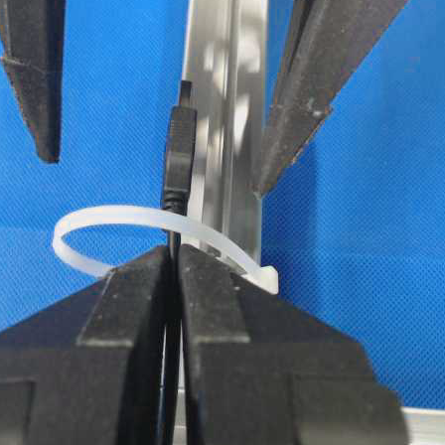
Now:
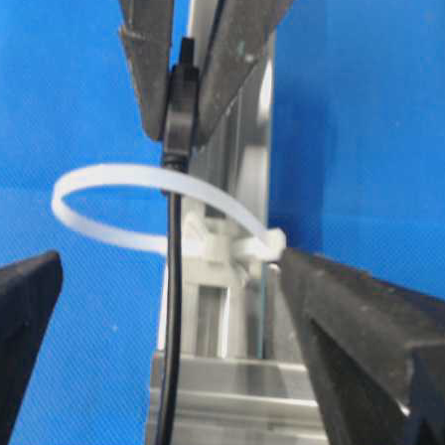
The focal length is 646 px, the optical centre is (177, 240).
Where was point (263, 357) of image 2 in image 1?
hidden
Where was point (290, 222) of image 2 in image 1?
[284, 257]
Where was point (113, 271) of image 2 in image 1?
hidden
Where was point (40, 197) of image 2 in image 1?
[41, 236]
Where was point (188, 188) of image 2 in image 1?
[182, 227]
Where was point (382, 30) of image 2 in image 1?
[370, 72]
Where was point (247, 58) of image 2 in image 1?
moved
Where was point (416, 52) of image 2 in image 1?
[403, 93]
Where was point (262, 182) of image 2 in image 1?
[256, 220]
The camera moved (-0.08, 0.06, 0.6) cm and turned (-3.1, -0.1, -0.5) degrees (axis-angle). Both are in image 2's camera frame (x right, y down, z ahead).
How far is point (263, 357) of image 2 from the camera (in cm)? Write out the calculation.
Same point in image 1: hidden, so can't triangulate
Depth by eye ~ 18.0 cm
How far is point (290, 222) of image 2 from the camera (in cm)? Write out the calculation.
Same point in image 1: (284, 257)
Lens distortion: small
Corrected for the turn = (284, 257) rotated by (3.1, 0.1, 0.5) degrees = (285, 223)
Shift in x = 285 - 290 = -5 px, too small to triangulate
Depth by eye ~ 22.2 cm
